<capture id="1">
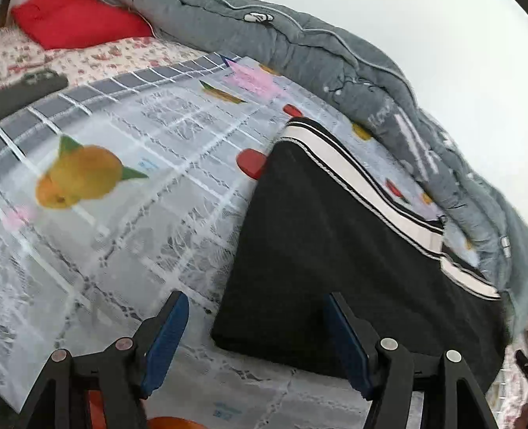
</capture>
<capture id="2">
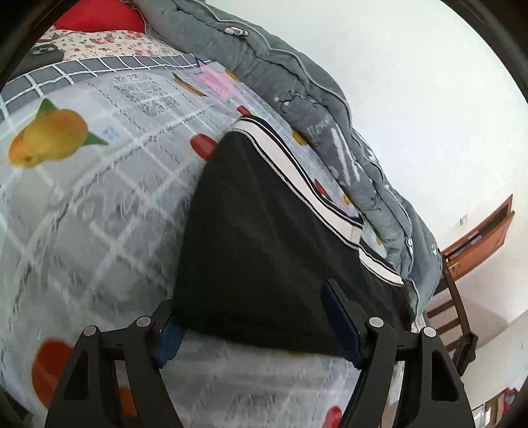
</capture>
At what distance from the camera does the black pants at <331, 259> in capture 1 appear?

17.1 centimeters

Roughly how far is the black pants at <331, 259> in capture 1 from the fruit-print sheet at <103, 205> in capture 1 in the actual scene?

16.1 centimeters

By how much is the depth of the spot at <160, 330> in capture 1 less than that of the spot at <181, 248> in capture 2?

4.3 centimeters

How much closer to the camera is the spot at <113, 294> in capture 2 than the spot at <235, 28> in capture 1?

37.0 centimeters

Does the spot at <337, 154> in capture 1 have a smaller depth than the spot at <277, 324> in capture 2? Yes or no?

No

